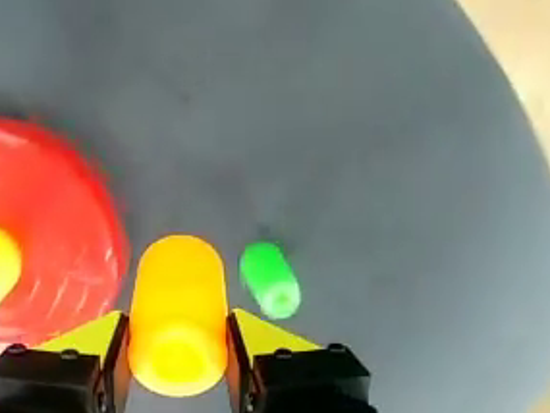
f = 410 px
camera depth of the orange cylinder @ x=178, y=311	9.9cm.
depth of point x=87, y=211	21.1cm.
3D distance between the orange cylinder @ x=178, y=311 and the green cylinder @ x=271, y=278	13.0cm.
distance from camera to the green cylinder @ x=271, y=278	22.6cm.
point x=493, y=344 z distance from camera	35.5cm.
